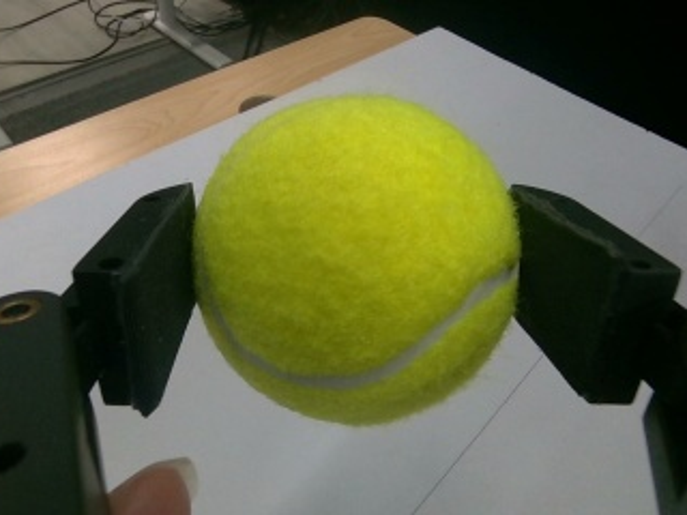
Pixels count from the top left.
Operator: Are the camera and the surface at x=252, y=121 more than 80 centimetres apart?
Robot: No
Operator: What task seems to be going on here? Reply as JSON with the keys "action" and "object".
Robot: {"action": "gripping", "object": "tennis ball"}
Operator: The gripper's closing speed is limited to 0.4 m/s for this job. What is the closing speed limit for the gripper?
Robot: 0.4 m/s
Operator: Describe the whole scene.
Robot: A fuzzy yellow-green tennis ball is held between two dark gripper jaws above a white surface on a light wooden table. A fingertip shows at the bottom left, and dark cables lie on the floor in the background at the top left.
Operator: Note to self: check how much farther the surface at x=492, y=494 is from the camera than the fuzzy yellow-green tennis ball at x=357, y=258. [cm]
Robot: 16.2
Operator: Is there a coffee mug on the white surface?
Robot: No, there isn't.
